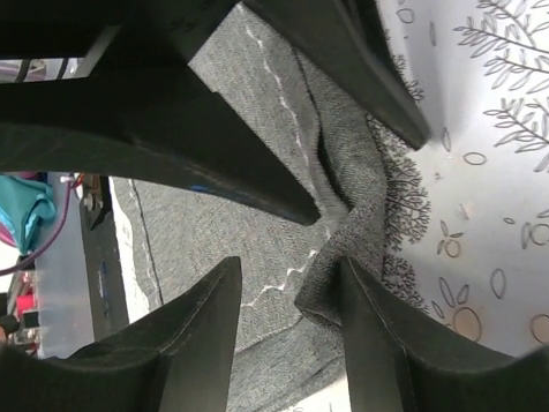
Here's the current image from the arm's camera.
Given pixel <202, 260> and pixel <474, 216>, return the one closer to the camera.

pixel <474, 216>

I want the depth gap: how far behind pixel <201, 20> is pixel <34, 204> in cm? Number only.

55

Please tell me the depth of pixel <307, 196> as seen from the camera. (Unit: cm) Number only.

17

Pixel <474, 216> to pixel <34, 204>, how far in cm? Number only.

71

